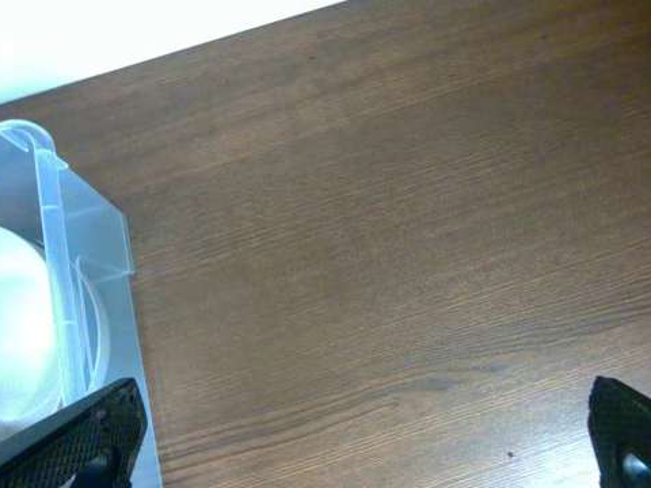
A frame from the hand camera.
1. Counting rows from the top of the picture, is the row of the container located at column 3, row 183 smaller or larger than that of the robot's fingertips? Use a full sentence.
The row number is smaller for the container located at column 3, row 183.
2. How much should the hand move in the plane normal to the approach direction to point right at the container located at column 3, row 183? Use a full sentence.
To center the container located at column 3, row 183 on the tool axis, the gripper moves 11.1 inches to the left and 1.2 inches down.
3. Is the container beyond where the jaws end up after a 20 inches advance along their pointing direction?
no
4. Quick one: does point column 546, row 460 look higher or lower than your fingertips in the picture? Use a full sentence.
In the picture, point column 546, row 460 appears lower than the fingertips.
